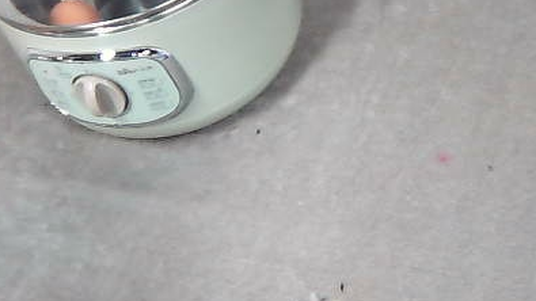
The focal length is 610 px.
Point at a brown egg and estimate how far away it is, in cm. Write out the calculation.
Location: (72, 11)
Edges: (50, 12), (97, 12)
Span in the image = 97 - 50 = 47 px
Actual span ≈ 4.1 cm
Distance from the camera = focal length * actual span / span in the image = 610 * 4.1 / 47 = 53.2 cm
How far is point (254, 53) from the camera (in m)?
0.484
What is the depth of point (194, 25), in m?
0.431
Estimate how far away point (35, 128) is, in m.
0.562
